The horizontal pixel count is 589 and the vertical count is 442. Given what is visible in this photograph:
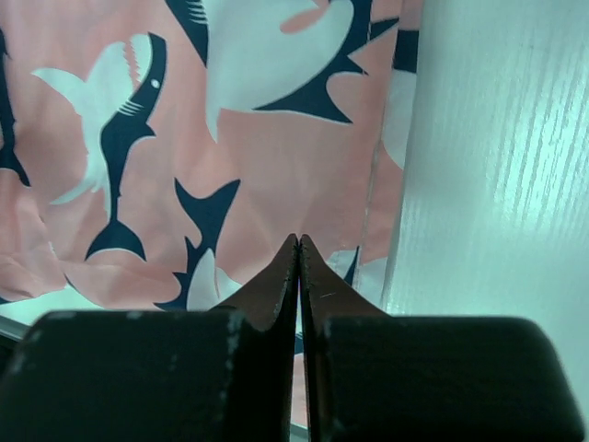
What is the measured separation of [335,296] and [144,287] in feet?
0.653

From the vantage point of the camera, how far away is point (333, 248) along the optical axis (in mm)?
189

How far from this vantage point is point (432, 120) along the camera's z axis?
160 millimetres

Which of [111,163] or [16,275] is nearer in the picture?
[111,163]

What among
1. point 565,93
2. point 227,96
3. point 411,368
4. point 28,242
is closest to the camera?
point 411,368

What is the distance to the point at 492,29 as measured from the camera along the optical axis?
0.140 m

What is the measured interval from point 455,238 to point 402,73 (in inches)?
3.22

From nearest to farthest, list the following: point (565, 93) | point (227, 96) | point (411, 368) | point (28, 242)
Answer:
point (411, 368) < point (565, 93) < point (227, 96) < point (28, 242)

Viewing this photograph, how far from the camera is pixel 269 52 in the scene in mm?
167

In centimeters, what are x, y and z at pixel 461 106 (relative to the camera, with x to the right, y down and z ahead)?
(7.0, -5.0, 15.4)

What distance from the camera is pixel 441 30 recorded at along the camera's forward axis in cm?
14.8

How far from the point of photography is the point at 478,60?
0.476ft

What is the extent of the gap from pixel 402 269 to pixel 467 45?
4.24 inches

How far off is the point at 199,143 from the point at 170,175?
0.030 meters

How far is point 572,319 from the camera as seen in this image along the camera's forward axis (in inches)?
6.71

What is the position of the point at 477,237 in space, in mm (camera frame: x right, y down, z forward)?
(86, 7, 173)

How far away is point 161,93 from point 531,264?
21.1 centimetres

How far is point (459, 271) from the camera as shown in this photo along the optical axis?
0.595ft

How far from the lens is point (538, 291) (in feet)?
0.564

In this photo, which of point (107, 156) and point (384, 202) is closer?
point (384, 202)

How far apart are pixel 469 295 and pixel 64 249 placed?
0.903 feet

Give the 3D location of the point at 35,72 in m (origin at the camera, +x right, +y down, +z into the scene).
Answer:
(-0.165, -0.094, 0.227)
